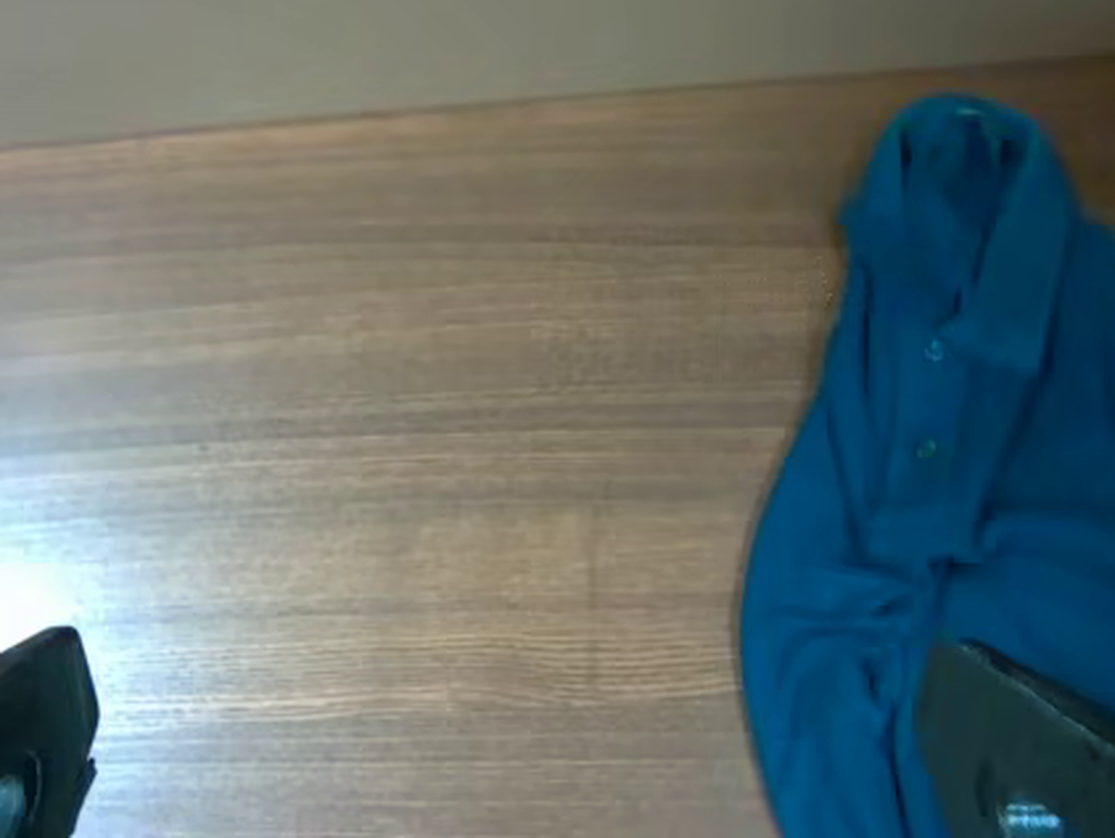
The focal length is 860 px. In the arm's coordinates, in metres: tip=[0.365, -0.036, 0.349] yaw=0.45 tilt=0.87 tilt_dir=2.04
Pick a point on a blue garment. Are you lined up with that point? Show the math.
Blue garment: at (1034, 469)
Spot straight below the gripper: (535, 742)
Error right in the picture ≈ 0.263 m
Error up in the picture ≈ 0.134 m
Picture right, in the arm's axes = (cos(yaw), sin(yaw)) = (cos(0.45), sin(0.45)) = (0.900, 0.435)
Picture up, in the arm's axes = (-sin(yaw), cos(yaw)) = (-0.435, 0.900)
Move = error right × picture right + error up × picture up = 0.263 × (0.900, 0.435) + 0.134 × (-0.435, 0.900) = (0.178, 0.235) m
Target = tip + move = (0.365, -0.036) + (0.178, 0.235) = (0.543, 0.199) m
Distance to move = √(0.178² + 0.235²) = 0.295 m
Lined up (within 0.02 m)? 0.295 ≥ 0.02, so no
